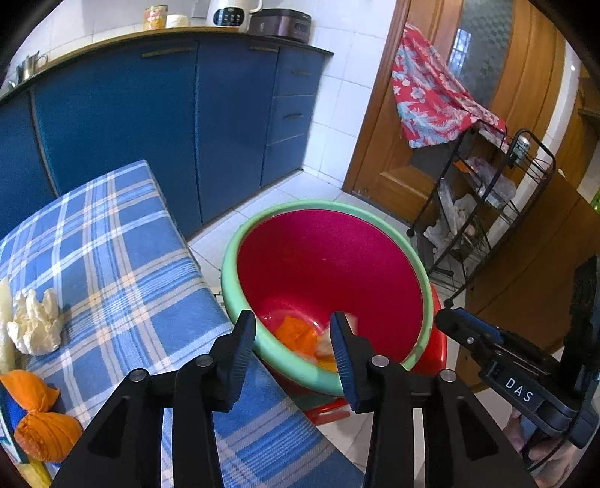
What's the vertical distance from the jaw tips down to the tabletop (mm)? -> ~35 millimeters.
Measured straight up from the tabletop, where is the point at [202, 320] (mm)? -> ~0 millimeters.
